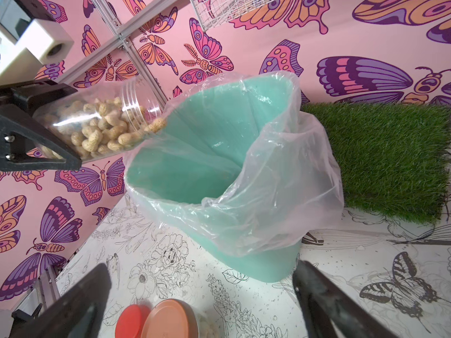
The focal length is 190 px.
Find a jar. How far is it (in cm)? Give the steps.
Position in the image: (102, 120)
Edge pixels: (58, 137), (156, 100)
Apparent span = sqrt((156 - 58)^2 + (137 - 100)^2) = 105 px
Physical span ≈ 10.7 cm
Depth = focal length * physical span / apparent span = 190 * 10.7 / 105 = 19.4 cm
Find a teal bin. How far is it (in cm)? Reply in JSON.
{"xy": [224, 176], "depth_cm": 40.1}
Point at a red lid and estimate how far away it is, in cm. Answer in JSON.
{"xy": [130, 323], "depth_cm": 37.9}
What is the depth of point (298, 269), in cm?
9.4
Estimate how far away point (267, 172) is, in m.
0.159
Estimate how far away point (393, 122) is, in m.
0.369
